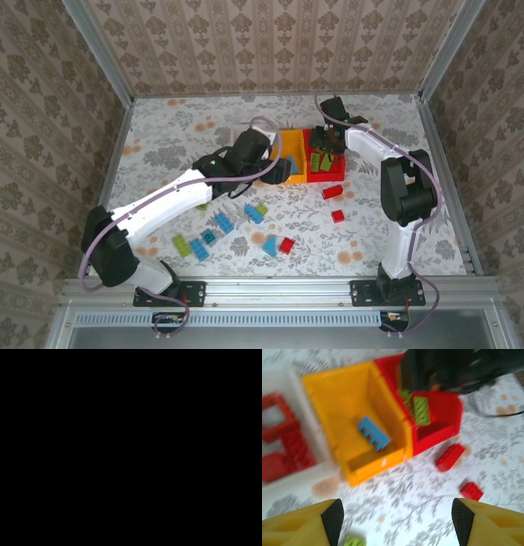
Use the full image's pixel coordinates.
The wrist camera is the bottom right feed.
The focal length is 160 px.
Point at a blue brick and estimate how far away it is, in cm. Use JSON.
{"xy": [373, 433], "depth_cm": 28.3}
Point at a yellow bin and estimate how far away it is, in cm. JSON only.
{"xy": [344, 394], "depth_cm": 30.3}
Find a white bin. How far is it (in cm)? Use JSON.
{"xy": [286, 386], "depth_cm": 25.9}
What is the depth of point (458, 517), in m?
0.086
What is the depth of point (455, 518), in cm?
8.9
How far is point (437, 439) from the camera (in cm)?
30.9
